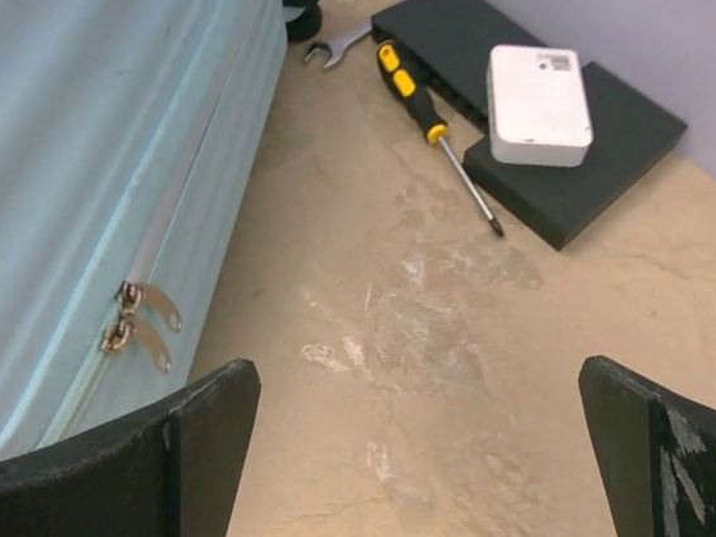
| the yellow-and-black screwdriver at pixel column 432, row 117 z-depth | 17.2 in |
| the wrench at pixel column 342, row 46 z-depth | 19.8 in |
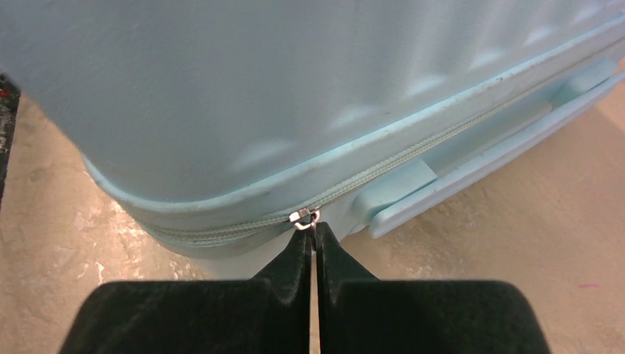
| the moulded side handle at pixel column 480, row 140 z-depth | 7.7 in |
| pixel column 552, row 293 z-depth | 8.9 in |
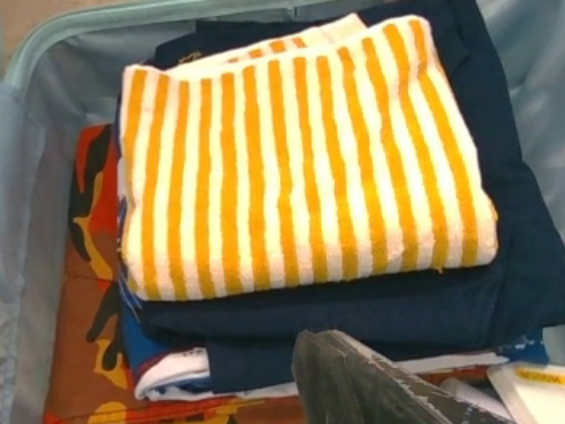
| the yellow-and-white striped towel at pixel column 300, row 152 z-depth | 16.2 in |
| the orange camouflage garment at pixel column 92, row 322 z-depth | 18.7 in |
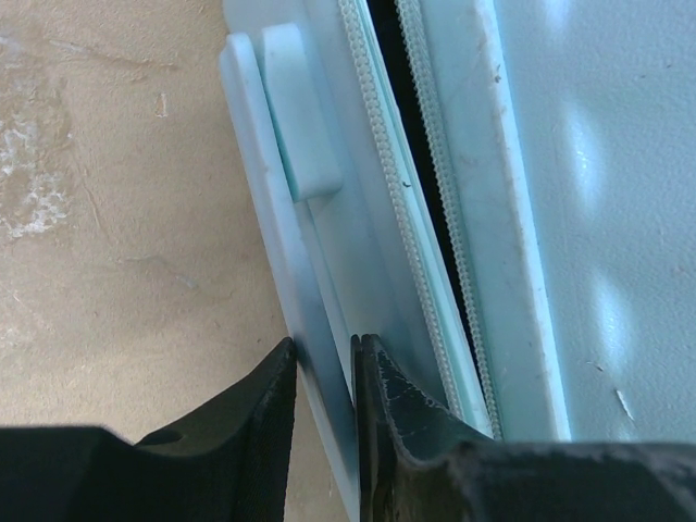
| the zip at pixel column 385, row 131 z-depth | 3.8 in |
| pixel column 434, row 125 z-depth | 3.9 in |
